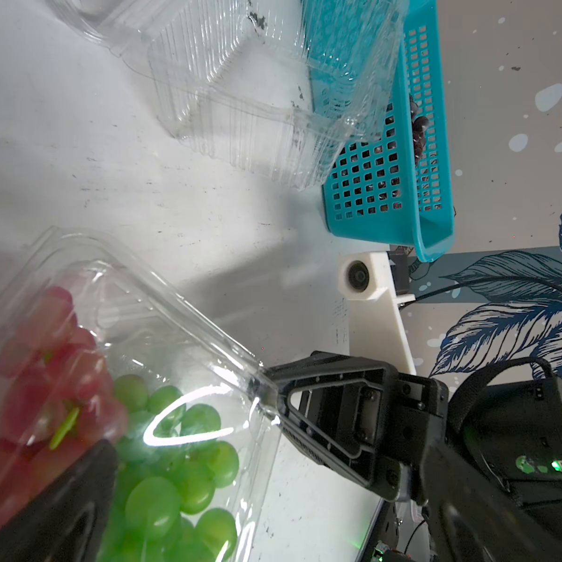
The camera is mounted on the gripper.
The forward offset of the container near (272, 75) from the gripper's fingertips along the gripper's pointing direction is twenty-eight centimetres.
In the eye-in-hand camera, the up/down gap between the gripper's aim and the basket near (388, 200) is one centimetre up.
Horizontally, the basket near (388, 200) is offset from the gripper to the right.
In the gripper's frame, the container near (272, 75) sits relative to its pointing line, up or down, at eleven centimetres up.
